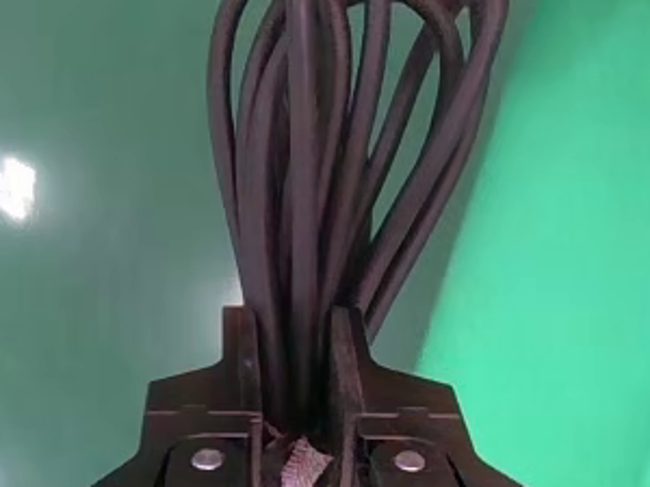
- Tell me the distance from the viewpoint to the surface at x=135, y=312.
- 56.5 cm.
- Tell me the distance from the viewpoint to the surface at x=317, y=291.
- 16.1 cm.
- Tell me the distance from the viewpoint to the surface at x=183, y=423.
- 13.2 cm.
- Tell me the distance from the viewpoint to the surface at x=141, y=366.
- 56.4 cm.
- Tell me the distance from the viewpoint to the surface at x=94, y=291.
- 58.4 cm.
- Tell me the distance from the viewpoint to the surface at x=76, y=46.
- 58.8 cm.
